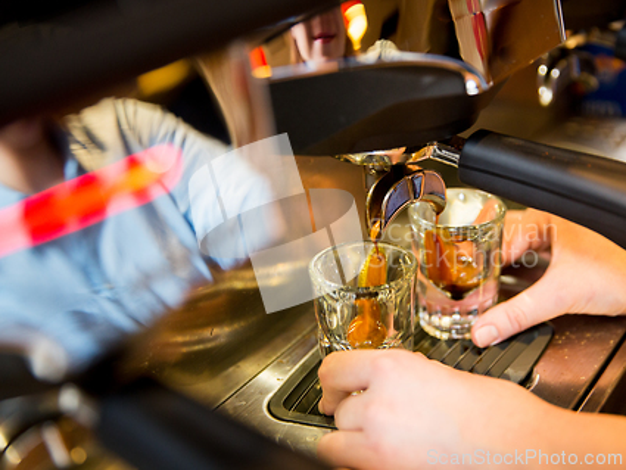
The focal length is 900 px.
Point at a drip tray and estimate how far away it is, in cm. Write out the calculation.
Pixel: (433, 348)
Edge pixels: (268, 401), (548, 342)
Apparent size = sqrt((548 - 268)^2 + (401 - 342)^2) = 286 px
True size ≈ 14.9 cm
Distance = focal length * true size / apparent size = 900 * 14.9 / 286 = 46.9 cm
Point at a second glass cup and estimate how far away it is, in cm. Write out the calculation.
Pixel: (457, 260)
Edge pixels: (447, 338), (467, 189)
Apparent size = sqrt((467 - 447)^2 + (338 - 189)^2) = 150 px
True size ≈ 8.3 cm
Distance = focal length * true size / apparent size = 900 * 8.3 / 150 = 49.8 cm
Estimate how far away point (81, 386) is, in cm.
39.6
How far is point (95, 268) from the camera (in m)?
0.409
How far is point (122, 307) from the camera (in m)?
0.419
